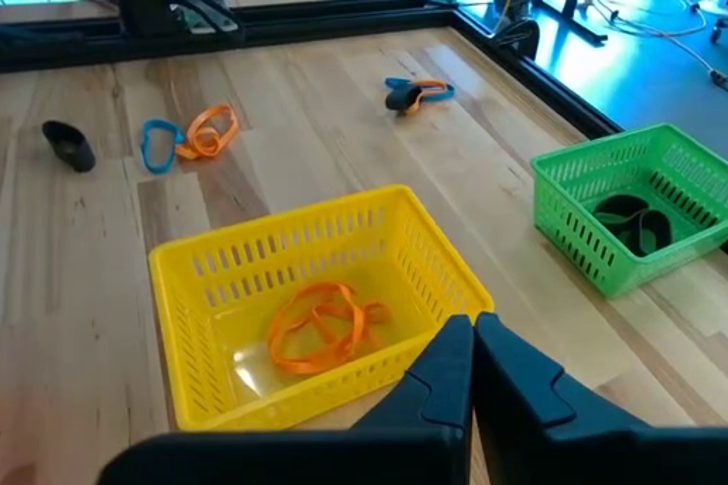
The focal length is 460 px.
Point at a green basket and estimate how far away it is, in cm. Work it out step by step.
Location: (648, 163)
Endpoints: (551, 239), (720, 158)
Size in pixels = √((720 - 551)² + (239 - 158)²) = 187 px
True size ≈ 15.1 cm
Distance from the camera = focal length × true size / size in pixels = 460 × 15.1 / 187 = 37.1 cm
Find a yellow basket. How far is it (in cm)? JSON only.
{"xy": [365, 241], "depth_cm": 30.6}
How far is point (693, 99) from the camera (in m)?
2.491
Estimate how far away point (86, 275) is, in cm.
29.5
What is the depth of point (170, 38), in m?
0.497
